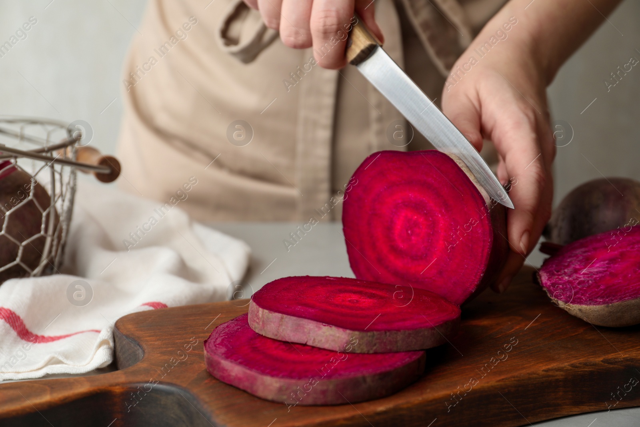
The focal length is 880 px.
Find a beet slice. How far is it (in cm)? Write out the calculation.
Pixel: (304, 368)
Edge pixels: (206, 356), (415, 379)
Size in pixels = √((415 − 206)² + (379 − 356)²) = 210 px
Physical size ≈ 8.5 cm
Distance = focal length × physical size ÷ size in pixels = 880 × 8.5 ÷ 210 = 35.6 cm
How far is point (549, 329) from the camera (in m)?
0.42
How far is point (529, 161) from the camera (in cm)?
45.0
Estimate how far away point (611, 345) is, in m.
0.40
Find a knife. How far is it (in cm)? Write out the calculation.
Pixel: (417, 107)
Edge pixels: (350, 34), (511, 207)
Size in pixels = √((511 − 350)² + (207 − 34)²) = 236 px
Physical size ≈ 12.0 cm
Distance = focal length × physical size ÷ size in pixels = 880 × 12.0 ÷ 236 = 44.7 cm
